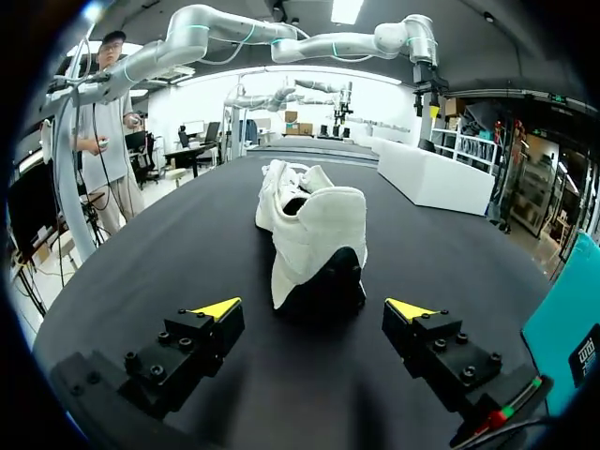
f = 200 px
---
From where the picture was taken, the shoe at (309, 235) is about 0.14 metres away.
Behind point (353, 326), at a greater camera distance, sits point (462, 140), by 2.56 metres.
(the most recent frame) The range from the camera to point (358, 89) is 3.69 metres.
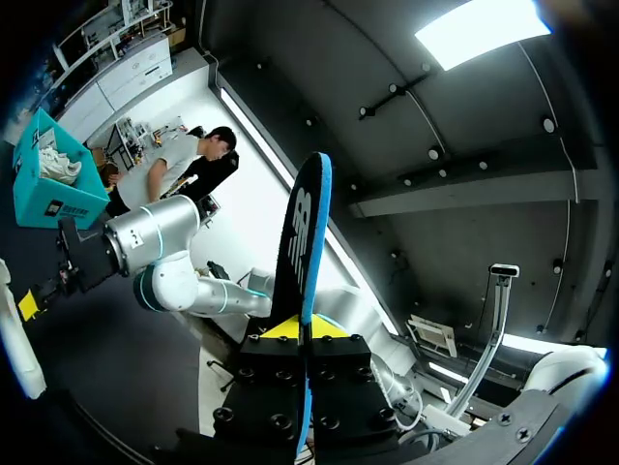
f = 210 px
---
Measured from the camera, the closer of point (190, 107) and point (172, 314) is point (172, 314).
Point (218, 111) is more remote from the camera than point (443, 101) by 1.56 metres.
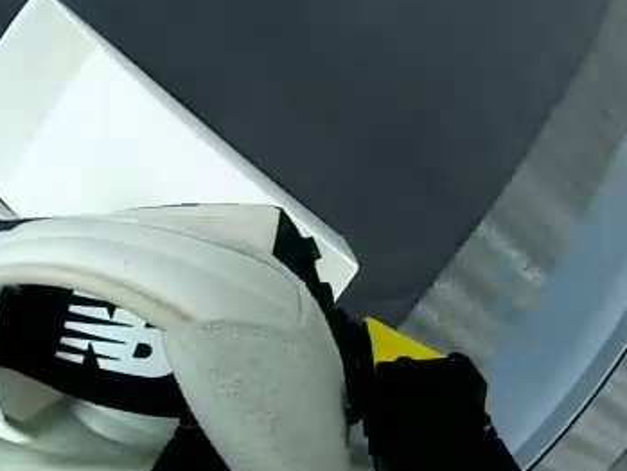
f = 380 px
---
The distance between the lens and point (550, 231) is 0.40 metres.
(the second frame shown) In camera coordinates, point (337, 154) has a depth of 3.10 metres.
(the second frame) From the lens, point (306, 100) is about 2.80 metres away.
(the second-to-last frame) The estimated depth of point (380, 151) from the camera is 2.42 metres.
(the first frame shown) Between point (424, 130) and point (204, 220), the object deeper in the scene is point (424, 130).
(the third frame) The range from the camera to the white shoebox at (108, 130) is 0.37 metres.
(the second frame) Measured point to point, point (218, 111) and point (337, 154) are 2.27 metres apart.
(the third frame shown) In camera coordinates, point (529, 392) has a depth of 0.44 metres.
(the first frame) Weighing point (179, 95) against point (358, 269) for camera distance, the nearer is point (358, 269).
